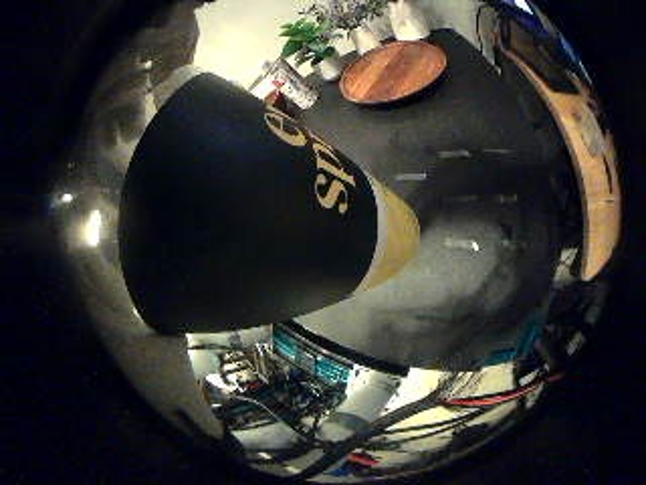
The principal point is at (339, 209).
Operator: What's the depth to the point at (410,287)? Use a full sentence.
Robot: The distance from the camera to the point at (410,287) is 0.197 metres.
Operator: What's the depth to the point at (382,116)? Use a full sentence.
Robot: The distance from the camera to the point at (382,116) is 0.289 metres.
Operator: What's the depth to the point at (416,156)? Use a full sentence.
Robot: The distance from the camera to the point at (416,156) is 0.235 metres.
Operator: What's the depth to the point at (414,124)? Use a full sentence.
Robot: The distance from the camera to the point at (414,124) is 0.246 metres.
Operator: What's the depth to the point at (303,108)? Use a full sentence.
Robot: The distance from the camera to the point at (303,108) is 0.450 metres.
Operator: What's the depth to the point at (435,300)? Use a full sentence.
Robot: The distance from the camera to the point at (435,300) is 0.174 metres.
